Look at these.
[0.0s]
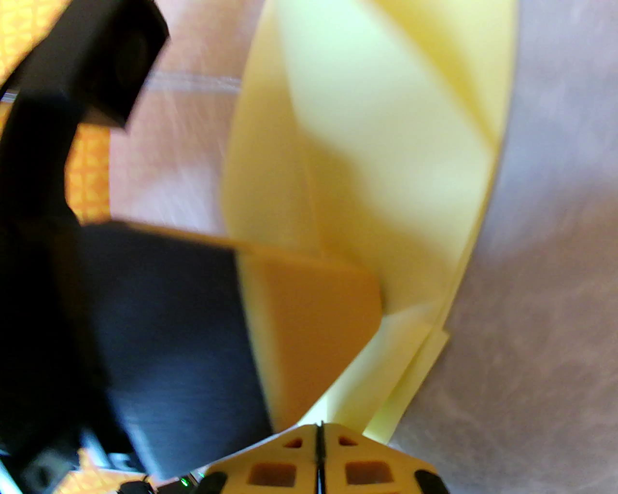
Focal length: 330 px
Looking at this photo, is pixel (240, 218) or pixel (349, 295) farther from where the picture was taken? Pixel (240, 218)
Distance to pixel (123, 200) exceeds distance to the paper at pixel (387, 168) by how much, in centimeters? 29.8 centimetres
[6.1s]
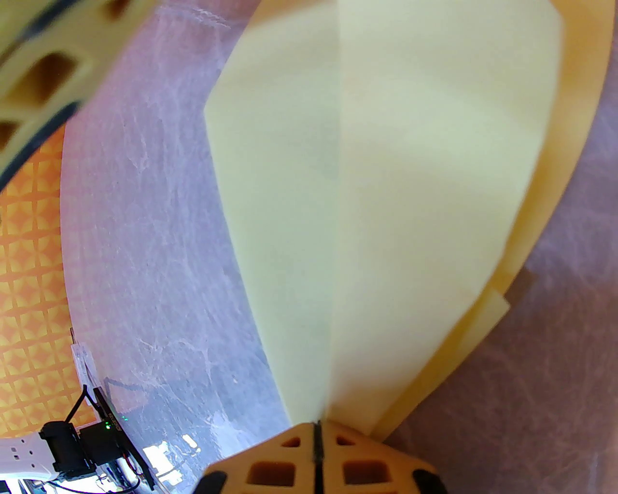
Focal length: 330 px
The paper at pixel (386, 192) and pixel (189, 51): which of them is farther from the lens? Pixel (189, 51)
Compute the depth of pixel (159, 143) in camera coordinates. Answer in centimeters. 13.3 centimetres
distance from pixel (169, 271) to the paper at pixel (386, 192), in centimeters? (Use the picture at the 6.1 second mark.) 10.8 centimetres
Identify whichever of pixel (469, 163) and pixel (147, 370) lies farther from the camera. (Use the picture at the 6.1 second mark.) Pixel (147, 370)
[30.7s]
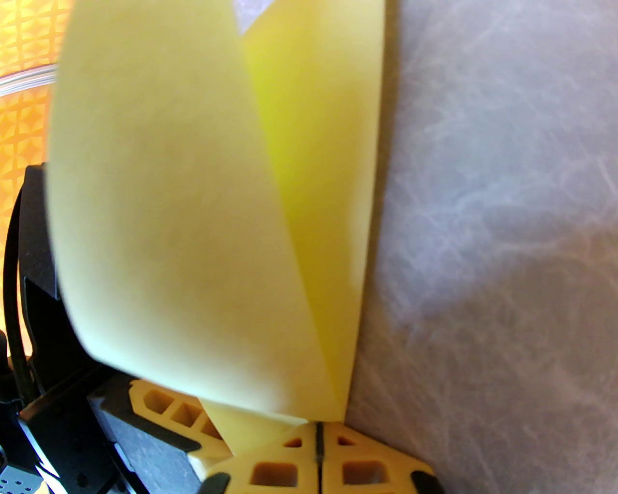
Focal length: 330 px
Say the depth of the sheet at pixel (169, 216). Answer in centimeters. 6.3 centimetres
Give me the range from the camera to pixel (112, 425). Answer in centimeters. 8.1 centimetres
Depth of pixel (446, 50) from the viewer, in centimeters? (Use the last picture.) 4.2 centimetres
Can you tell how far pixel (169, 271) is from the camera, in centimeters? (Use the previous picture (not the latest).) 13.7 centimetres
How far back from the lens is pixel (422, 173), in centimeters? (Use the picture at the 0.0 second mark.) 6.8 centimetres
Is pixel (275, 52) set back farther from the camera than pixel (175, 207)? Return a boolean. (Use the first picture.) False
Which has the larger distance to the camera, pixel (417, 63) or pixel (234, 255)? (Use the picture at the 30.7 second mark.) Pixel (234, 255)
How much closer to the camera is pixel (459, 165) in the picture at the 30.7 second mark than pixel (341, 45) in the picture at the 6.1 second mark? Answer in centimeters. 2.0 centimetres
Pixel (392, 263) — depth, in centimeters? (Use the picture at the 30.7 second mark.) 6.2 centimetres
